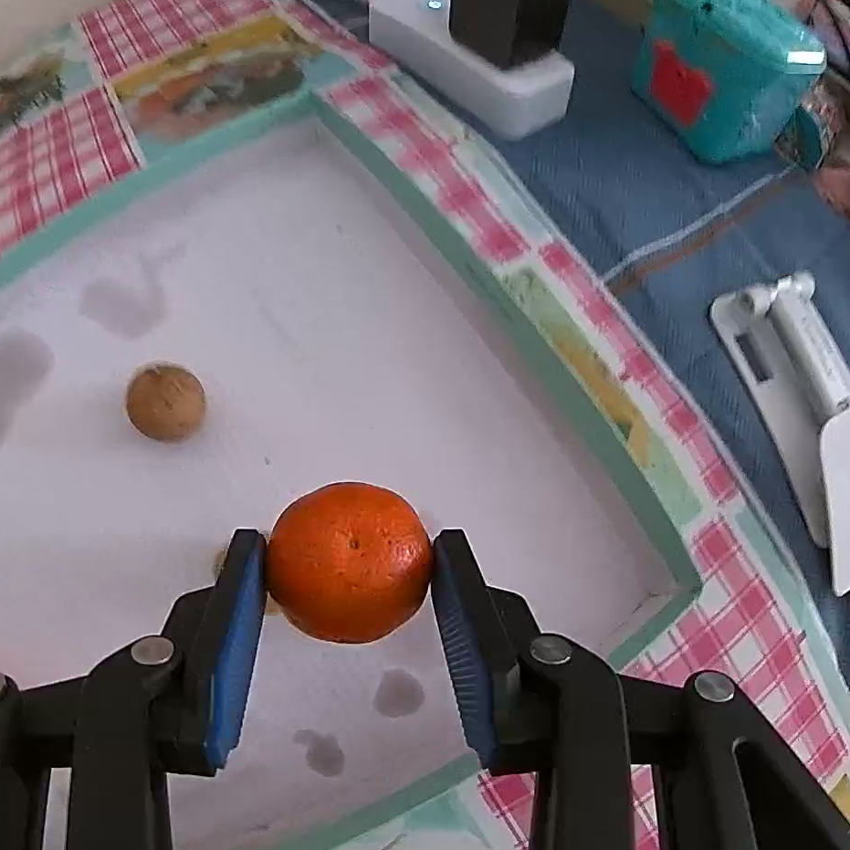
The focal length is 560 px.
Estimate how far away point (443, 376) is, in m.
0.19
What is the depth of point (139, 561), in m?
0.17
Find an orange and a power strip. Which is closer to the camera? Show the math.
Orange: at (351, 561), depth ≈ 10.6 cm
Power strip: at (469, 57), depth ≈ 22.1 cm
Comparison: 10.6 < 22.1
Closer to the camera: orange
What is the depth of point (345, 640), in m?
0.11
